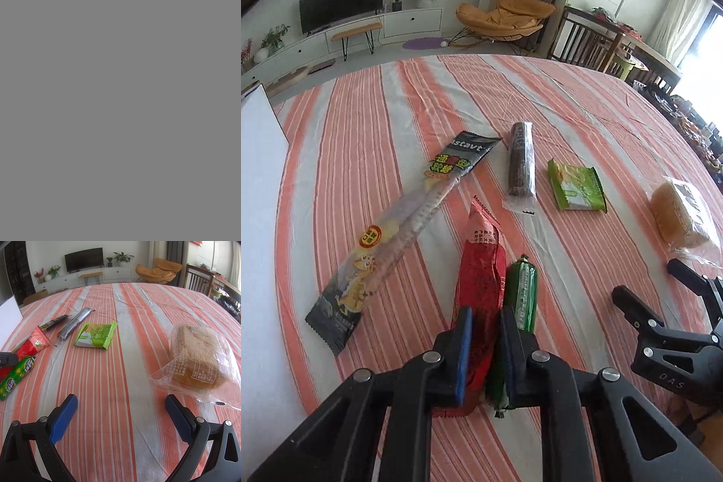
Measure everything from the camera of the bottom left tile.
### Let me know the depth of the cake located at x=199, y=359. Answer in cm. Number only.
8.0

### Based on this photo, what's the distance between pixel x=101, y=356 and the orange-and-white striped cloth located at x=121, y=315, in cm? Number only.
11.4

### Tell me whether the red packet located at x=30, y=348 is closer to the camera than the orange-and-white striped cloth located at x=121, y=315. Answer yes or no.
yes

